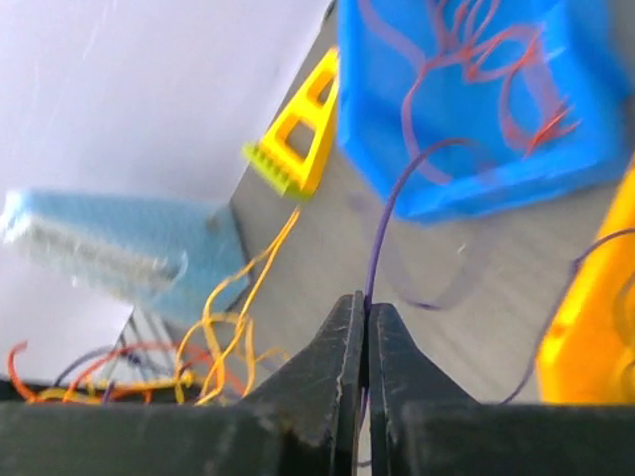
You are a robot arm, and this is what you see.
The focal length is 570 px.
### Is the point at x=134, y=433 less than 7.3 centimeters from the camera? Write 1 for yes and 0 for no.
1

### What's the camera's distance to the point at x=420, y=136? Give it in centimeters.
40.1 centimeters

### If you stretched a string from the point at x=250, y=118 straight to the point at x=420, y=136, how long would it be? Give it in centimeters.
33.0 centimeters

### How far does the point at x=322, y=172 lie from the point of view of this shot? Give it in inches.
21.3 inches

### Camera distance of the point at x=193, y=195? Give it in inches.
27.8 inches

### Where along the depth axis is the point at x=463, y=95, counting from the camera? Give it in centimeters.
42.6 centimeters

